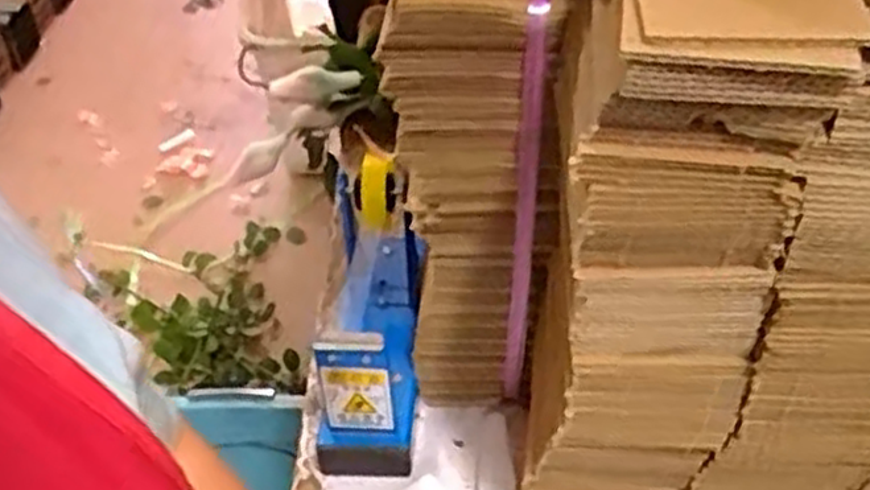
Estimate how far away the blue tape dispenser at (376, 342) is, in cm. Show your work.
Edges: (357, 179), (345, 476)
Actual size ≈ 19.9 cm
Size in the image = √((357 - 345)² + (476 - 179)²) = 297 px
Focal length ≈ 920 px
Distance from the camera = focal length × actual size / size in the image = 920 × 19.9 / 297 = 61.6 cm
